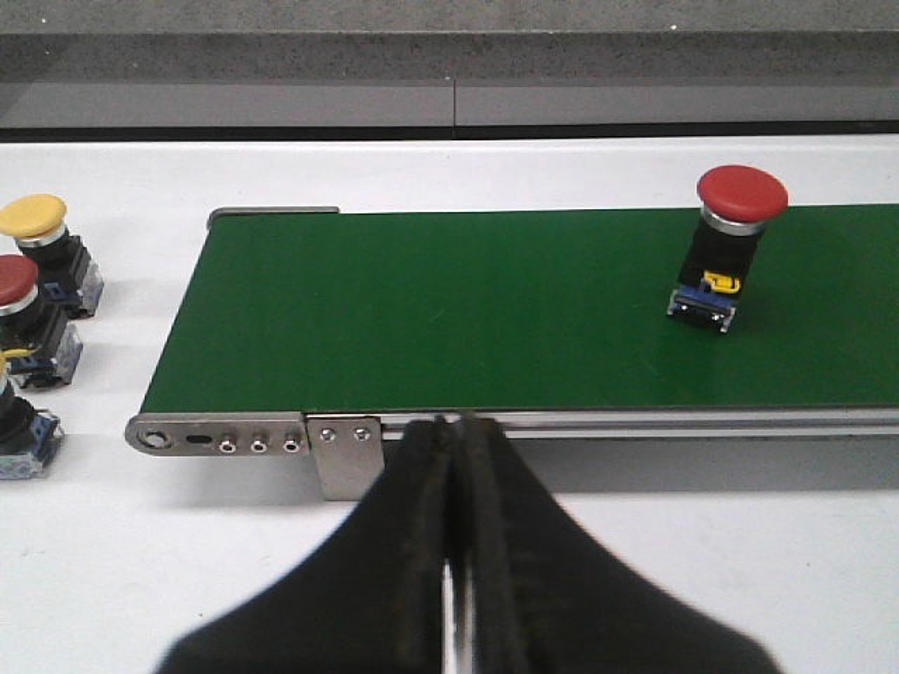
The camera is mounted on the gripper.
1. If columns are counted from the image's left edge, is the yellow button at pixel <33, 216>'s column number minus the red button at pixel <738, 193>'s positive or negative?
negative
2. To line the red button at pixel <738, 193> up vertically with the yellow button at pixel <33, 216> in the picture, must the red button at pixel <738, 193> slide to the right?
no
